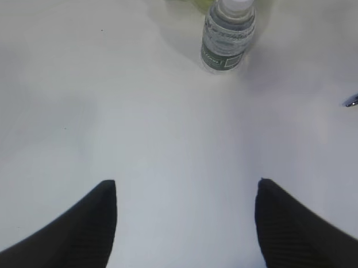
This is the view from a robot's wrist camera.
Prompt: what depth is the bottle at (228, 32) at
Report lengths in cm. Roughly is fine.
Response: 30 cm

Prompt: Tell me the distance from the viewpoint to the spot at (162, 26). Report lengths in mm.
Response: 441 mm

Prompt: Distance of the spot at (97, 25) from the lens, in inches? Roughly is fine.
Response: 18 in

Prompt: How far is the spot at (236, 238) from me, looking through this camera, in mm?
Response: 400 mm

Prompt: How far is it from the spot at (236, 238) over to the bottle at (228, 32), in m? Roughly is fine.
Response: 0.27 m

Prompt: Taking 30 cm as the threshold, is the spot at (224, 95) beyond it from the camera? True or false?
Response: True

